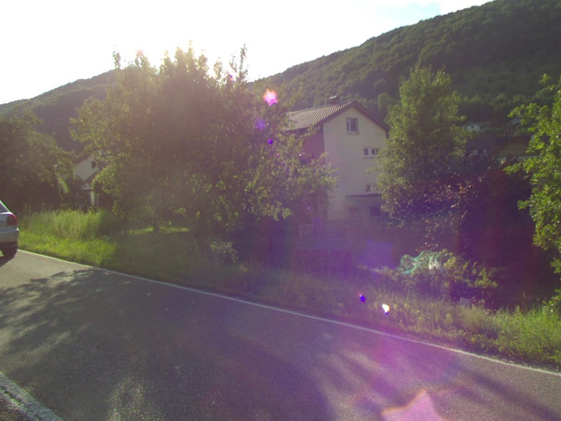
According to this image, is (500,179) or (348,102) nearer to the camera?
(500,179)

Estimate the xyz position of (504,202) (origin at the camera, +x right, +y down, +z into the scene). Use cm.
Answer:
(726, -25, 1502)

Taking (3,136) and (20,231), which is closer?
(20,231)

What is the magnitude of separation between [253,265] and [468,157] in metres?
8.56

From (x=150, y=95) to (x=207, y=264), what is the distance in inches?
232

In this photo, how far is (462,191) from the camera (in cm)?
1671

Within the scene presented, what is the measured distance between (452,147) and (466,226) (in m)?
5.27

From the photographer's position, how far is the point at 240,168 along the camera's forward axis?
11.7 meters

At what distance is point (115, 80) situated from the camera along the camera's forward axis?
12705 millimetres

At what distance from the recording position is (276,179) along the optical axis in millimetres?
13845

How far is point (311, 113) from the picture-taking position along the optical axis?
3467cm

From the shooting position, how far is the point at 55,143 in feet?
98.5

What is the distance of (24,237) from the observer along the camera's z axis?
8965mm

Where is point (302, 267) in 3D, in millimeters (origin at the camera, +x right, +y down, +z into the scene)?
(827, 2057, 17673)

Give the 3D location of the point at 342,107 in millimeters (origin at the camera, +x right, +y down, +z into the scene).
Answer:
(4404, -7078, 32591)

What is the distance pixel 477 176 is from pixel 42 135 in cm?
2706

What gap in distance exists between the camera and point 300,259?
62.2 ft

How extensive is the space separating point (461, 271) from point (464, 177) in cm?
352

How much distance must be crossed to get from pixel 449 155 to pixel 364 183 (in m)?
15.8

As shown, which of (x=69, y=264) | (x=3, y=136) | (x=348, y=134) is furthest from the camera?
(x=348, y=134)

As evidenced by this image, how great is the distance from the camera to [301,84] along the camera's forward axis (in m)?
13.7

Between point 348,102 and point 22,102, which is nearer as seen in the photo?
point 22,102

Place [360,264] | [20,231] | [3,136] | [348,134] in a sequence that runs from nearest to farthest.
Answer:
[20,231]
[360,264]
[3,136]
[348,134]
